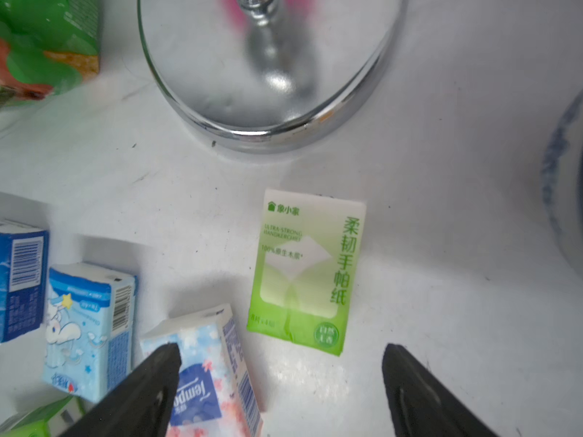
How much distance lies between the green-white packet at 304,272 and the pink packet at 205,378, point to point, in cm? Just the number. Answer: 8.2
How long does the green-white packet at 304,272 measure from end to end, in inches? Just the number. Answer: 2.8
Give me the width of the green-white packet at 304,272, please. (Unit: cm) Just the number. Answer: 5.0
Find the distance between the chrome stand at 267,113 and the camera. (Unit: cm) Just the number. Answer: 13.3
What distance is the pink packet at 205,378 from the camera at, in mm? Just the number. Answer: 138
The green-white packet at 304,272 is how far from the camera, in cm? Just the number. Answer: 12.3
